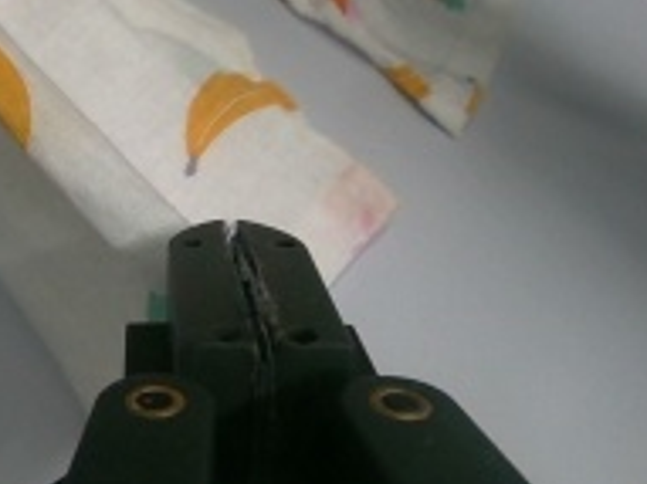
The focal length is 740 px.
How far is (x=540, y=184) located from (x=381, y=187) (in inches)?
2.86

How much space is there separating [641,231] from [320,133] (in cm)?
13.0

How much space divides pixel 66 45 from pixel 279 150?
61 mm

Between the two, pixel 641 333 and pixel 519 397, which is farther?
pixel 641 333

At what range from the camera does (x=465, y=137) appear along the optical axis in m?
0.25

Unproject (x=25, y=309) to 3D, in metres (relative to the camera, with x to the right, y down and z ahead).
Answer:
(-0.059, 0.014, 0.138)

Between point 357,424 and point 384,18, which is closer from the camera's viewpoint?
point 357,424

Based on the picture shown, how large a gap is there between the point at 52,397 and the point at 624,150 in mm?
236

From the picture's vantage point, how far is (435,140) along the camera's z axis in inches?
9.42

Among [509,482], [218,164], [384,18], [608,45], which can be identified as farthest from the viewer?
[608,45]

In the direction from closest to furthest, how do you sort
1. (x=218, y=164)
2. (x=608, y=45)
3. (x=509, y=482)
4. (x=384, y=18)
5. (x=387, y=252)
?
1. (x=509, y=482)
2. (x=218, y=164)
3. (x=387, y=252)
4. (x=384, y=18)
5. (x=608, y=45)

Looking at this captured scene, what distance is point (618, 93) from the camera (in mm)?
311

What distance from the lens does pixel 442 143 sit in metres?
0.24

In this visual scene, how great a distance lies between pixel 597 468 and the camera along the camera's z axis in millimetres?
220

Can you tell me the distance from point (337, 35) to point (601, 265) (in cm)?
11.3

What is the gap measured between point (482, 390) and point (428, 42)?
0.380 ft

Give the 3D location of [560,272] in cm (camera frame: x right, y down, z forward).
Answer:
(7.0, 0.9, 24.6)

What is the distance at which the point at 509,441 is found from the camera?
0.673 ft

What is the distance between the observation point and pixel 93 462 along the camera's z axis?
0.06 meters

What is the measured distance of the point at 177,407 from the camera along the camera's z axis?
7.0cm

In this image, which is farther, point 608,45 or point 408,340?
point 608,45

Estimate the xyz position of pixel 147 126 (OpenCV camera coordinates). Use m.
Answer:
(-0.043, -0.028, 0.176)

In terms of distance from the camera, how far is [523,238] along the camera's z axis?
24.3 centimetres
